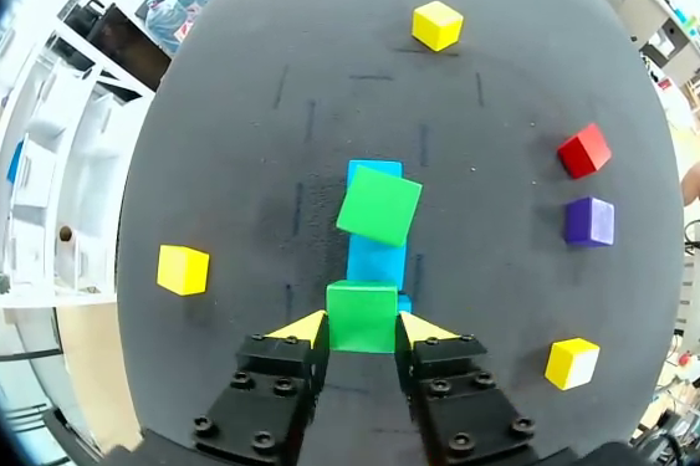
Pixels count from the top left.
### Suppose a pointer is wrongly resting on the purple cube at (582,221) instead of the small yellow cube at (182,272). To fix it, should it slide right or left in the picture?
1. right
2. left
2.

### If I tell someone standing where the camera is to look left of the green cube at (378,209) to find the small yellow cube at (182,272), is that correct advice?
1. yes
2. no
1.

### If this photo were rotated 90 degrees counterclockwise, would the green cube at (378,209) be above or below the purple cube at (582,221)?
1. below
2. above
1.

